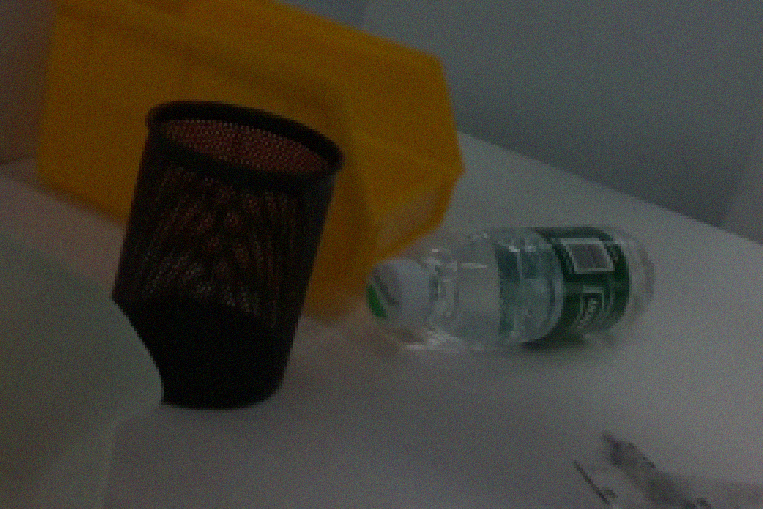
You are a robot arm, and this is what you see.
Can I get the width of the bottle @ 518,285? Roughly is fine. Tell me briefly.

The width of the bottle @ 518,285 is 2 inches.

